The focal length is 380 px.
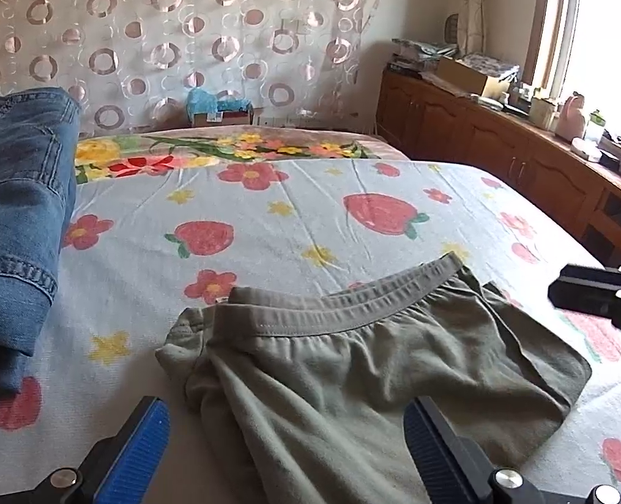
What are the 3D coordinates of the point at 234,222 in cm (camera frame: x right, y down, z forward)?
(-6.0, -2.4, 29.8)

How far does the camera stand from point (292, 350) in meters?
0.163

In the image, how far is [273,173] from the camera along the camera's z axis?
0.387 m

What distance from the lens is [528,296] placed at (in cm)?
27.5

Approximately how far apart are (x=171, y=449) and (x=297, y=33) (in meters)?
2.001

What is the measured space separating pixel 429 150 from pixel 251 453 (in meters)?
1.890

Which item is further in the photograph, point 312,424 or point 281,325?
point 281,325

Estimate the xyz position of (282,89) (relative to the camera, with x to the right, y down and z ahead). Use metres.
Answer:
(-0.136, -0.870, 1.883)

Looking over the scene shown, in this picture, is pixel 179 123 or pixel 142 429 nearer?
pixel 142 429

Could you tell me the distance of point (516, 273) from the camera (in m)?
0.302

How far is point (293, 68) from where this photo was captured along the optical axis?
1.833m

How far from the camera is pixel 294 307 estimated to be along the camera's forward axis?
17.9cm

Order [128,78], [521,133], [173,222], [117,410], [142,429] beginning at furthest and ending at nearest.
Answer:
[128,78] → [521,133] → [173,222] → [117,410] → [142,429]

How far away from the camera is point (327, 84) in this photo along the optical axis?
76.36 inches

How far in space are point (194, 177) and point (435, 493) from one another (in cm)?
34.7

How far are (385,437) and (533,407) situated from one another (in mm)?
90

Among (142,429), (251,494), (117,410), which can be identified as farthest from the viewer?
(117,410)

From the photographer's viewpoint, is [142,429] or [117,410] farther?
[117,410]

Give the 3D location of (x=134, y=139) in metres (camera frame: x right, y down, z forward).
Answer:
(-0.589, -0.405, 1.159)

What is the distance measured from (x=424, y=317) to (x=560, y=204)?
132.9 centimetres

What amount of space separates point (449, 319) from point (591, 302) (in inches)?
3.51

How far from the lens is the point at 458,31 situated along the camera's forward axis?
1.747 m

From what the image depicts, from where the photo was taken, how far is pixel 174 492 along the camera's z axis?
124 mm
